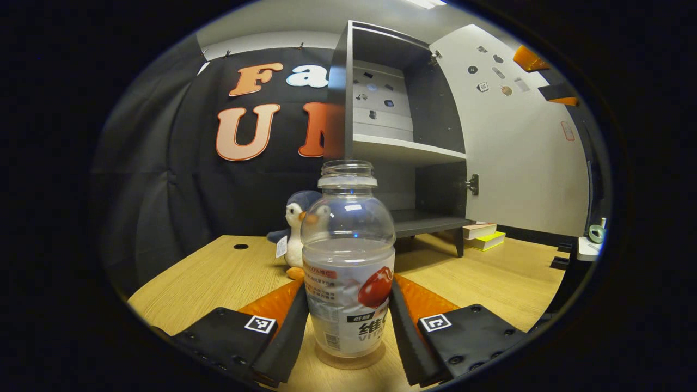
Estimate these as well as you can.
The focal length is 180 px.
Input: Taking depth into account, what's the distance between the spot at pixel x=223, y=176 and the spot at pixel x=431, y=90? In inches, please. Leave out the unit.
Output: 38.5
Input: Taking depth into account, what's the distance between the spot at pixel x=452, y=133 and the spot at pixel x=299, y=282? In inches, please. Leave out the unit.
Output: 23.0
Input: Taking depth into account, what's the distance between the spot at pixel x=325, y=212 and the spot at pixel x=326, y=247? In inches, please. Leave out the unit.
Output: 1.0
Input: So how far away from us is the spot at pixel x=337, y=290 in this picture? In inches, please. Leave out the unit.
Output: 3.5
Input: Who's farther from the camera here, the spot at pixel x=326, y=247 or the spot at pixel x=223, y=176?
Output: spot at pixel x=223, y=176
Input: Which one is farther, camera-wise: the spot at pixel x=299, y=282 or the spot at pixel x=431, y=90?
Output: spot at pixel x=431, y=90
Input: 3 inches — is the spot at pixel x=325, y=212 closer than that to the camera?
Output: no
